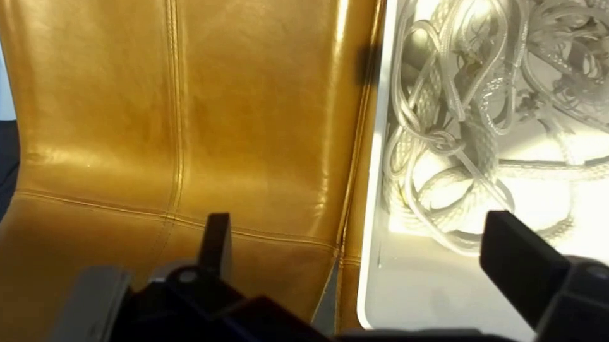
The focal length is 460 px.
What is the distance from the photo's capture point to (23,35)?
1.718 ft

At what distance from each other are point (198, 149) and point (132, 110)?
3.54 inches

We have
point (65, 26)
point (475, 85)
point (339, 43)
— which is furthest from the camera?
point (65, 26)

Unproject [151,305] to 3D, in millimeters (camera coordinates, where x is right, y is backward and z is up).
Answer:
(-36, -107, -32)

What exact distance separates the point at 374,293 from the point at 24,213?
1.391 ft

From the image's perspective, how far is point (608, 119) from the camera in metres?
0.421

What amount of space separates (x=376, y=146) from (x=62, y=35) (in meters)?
0.410

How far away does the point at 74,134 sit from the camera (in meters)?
0.553

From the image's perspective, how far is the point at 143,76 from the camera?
51.6 cm

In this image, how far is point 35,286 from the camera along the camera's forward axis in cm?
46.1

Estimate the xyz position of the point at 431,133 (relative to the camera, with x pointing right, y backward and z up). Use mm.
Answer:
(119, -448, 35)

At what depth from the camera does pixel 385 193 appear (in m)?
0.478

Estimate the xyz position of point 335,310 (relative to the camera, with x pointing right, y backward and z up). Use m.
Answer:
(0.031, -0.472, -0.143)

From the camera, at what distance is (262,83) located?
49.0 cm

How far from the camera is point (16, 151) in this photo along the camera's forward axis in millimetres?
1468

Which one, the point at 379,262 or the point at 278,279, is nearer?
the point at 379,262

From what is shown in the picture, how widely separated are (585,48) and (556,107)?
0.053m

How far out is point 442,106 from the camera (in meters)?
0.436

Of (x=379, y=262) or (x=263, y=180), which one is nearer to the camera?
(x=379, y=262)

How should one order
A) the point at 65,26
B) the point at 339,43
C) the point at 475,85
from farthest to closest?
1. the point at 65,26
2. the point at 339,43
3. the point at 475,85

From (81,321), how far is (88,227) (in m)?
0.492

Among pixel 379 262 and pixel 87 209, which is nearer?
pixel 379 262

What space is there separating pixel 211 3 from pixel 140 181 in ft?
0.748
